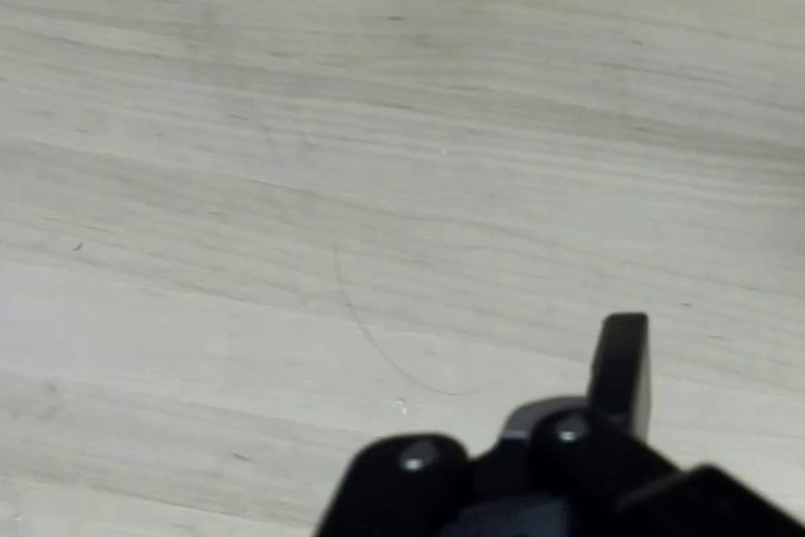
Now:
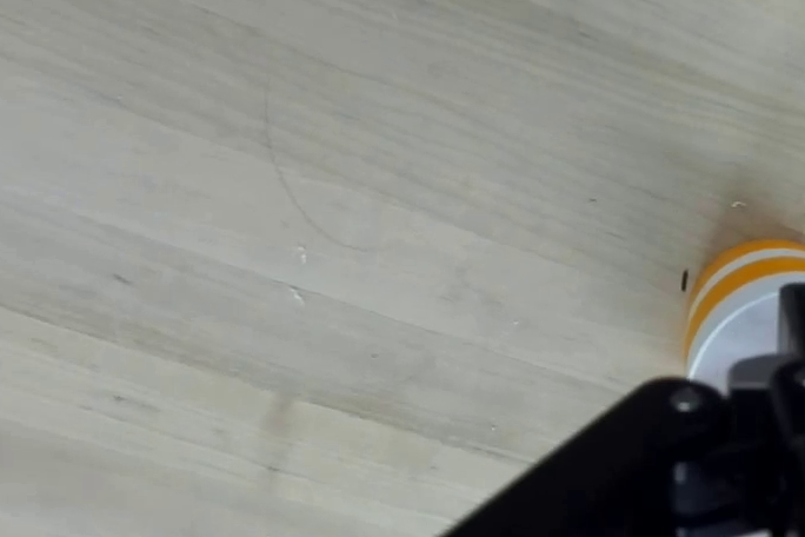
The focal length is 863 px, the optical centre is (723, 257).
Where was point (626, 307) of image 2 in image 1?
[743, 412]
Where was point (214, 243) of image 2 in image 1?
[318, 409]
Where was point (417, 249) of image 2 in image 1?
[513, 384]
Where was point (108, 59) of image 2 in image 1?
[184, 248]
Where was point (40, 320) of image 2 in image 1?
[178, 507]
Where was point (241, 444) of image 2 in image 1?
out of view
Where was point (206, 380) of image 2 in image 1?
out of view
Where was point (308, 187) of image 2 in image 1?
[395, 340]
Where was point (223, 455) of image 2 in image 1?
out of view
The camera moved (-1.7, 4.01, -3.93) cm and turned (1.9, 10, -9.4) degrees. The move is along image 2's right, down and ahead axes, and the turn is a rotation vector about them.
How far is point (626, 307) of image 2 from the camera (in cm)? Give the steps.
Same point in image 1: (743, 412)
Lens distortion: small
Without the rotation = (743, 412) rotated by (-1.9, -10, 9.4) degrees = (563, 433)
Shift in y = 433 - 307 = 126 px
Pixels from centre = 433 - 257 = 176 px
Depth = (focal length * move down - pixels from centre * move ahead) / shift = (863 * 4.01 - 176 * (-3.93)) / 126 = (3460.63 - (-691.68)) / 126 = 4152.31 / 126 = 33.0 cm
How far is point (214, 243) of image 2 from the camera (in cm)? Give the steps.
Same point in image 1: (318, 409)
Lens distortion: small
Without the rotation = (318, 409) rotated by (-1.9, -10, 9.4) degrees = (88, 367)
Shift in x = 88 - 214 = -126 px
Pixels from centre = 88 - 723 = -635 px
Depth = (focal length * move right - pixels from centre * move ahead) / shift = (863 * (-1.7) - (-635) * (-3.93)) / (-126) = (-1467.1 - 2495.55) / (-126) = -3962.65 / (-126) = 31.4 cm
